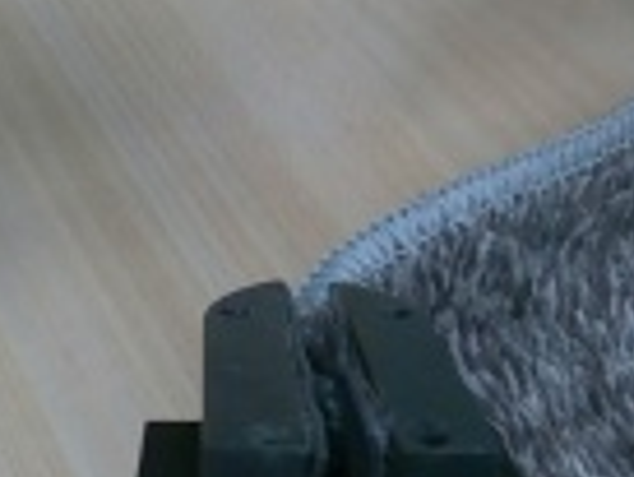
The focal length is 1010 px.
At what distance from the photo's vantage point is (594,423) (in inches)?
4.70

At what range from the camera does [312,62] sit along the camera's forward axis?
0.194 metres

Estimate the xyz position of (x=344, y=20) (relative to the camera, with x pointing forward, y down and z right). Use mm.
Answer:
(202, -42, 5)

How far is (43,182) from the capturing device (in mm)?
171

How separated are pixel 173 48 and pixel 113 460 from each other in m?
0.084

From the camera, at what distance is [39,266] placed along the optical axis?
0.161 m

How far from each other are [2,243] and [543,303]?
0.088 metres

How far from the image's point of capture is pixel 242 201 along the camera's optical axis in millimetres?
174

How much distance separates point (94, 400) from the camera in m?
0.149

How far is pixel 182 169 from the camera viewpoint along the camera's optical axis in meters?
0.176

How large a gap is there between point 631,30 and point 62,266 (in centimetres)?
12.3

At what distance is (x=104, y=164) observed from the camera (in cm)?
17.5

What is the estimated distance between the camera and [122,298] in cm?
16.0

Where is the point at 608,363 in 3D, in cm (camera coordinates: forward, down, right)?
(12.6, 1.5, 3.5)

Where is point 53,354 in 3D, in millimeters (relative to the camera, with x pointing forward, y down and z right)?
(152, 18, -41)

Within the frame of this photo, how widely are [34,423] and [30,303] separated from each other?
21 millimetres
